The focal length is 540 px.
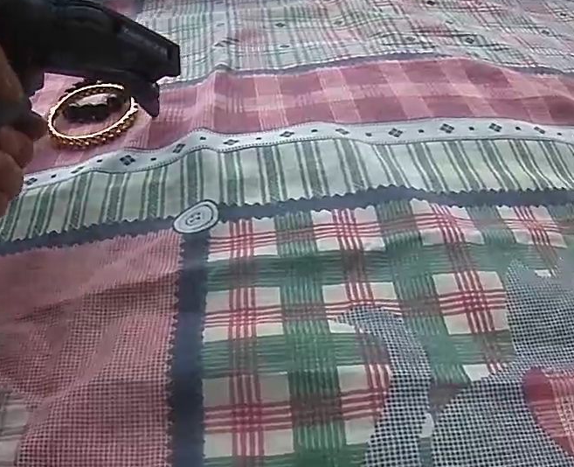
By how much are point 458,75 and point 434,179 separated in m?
0.14

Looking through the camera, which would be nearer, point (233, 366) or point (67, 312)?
point (233, 366)

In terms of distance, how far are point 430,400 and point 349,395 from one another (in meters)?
0.03

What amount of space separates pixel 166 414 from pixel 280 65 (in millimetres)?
297

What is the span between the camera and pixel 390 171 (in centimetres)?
28.8

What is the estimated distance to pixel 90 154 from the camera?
1.080ft

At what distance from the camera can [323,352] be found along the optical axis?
20.2 centimetres

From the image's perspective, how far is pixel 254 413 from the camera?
18.6 cm

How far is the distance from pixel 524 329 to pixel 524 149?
0.14 meters

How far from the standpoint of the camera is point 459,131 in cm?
32.1

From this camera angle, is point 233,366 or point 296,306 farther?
point 296,306

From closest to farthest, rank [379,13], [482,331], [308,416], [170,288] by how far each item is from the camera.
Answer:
[308,416]
[482,331]
[170,288]
[379,13]

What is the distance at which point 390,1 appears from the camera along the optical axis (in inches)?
19.94

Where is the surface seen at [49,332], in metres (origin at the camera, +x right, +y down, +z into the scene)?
(-0.105, 0.042, 0.219)

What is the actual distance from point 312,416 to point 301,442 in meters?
0.01

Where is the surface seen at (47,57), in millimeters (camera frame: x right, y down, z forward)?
(-108, -89, 229)

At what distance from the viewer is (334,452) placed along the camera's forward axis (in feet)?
0.57

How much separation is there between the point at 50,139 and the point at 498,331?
1.013ft

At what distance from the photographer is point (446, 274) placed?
0.24 meters

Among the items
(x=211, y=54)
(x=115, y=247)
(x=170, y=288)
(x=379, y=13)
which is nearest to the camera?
(x=170, y=288)

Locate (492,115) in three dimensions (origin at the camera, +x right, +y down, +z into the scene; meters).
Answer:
(0.139, -0.082, 0.336)

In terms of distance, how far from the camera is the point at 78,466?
0.17 metres
